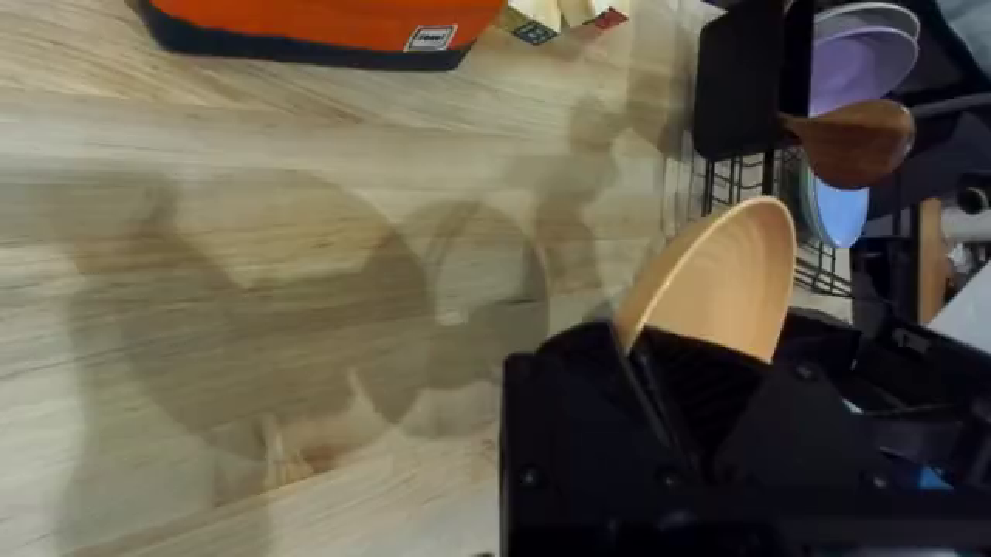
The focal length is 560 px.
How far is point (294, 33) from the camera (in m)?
0.318
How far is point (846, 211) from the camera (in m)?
0.819
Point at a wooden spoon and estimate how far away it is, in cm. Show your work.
Location: (858, 138)
Edges: (845, 107), (859, 188)
Apparent size = √((859 - 845)² + (188 - 107)²) = 82 px
Physical size ≈ 6.6 cm
Depth = focal length × physical size / apparent size = 560 × 6.6 / 82 = 45.1 cm
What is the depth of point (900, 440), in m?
0.322
